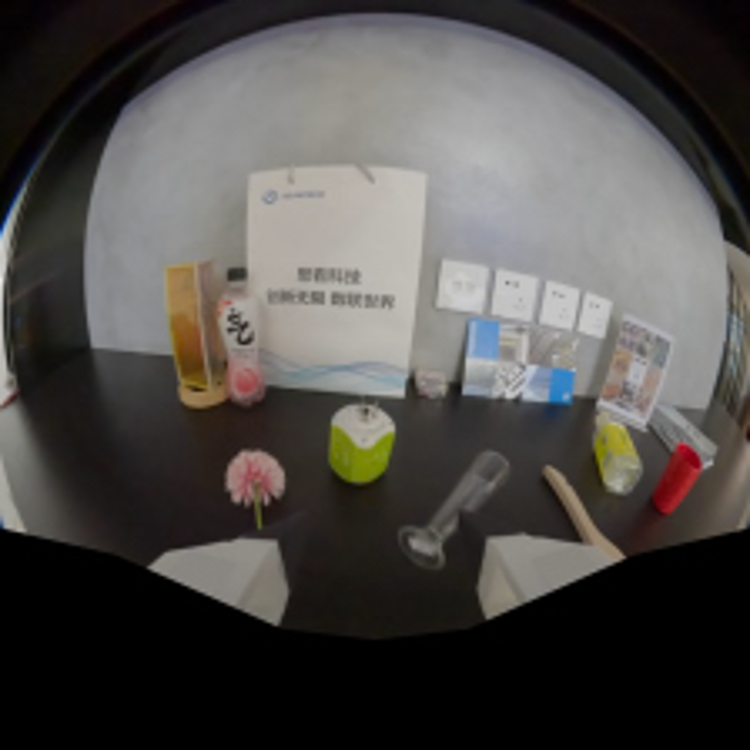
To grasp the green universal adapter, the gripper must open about 0.064 m.
